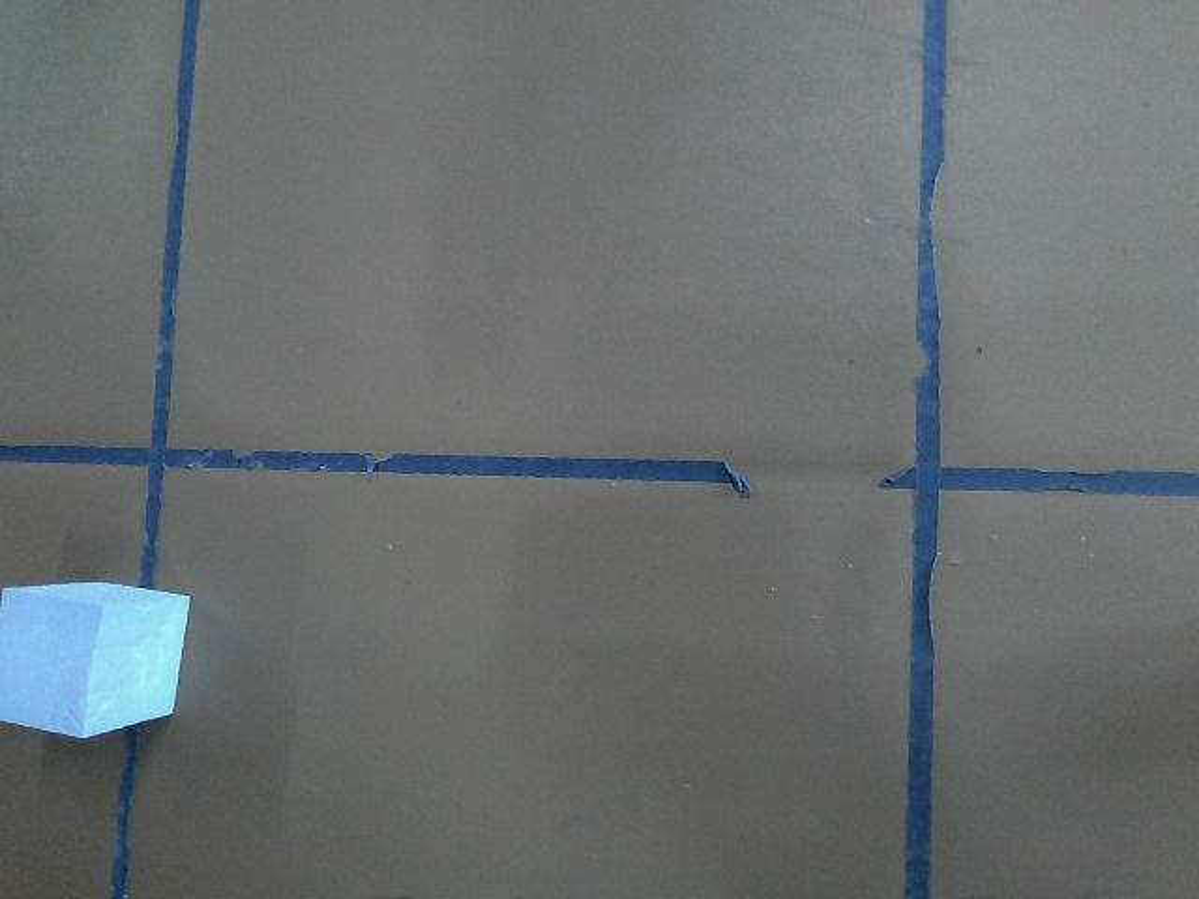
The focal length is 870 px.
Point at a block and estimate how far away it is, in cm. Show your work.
Pixel: (88, 650)
Edges: (94, 583), (94, 735)
Size in the image = 735 - 583 = 152 px
Real size ≈ 7.5 cm
Distance from the camera = focal length × real size / size in the image = 870 × 7.5 / 152 = 42.9 cm
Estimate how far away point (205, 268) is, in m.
0.472
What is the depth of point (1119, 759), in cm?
35.8
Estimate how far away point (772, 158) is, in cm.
41.2
